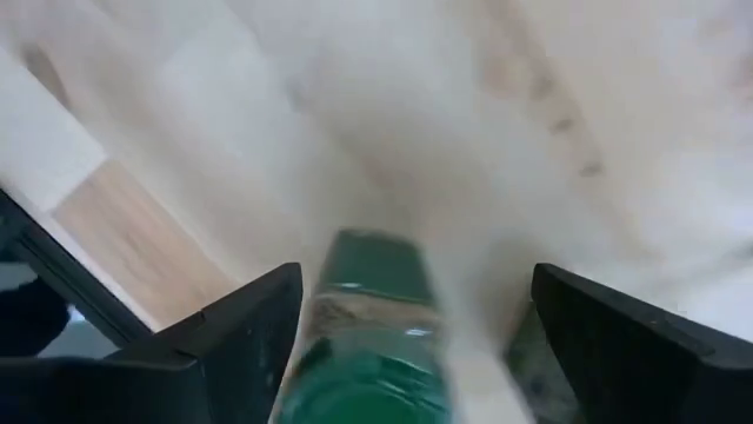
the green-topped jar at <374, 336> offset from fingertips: 0.5 in left, 0.4 in down and 0.5 in back
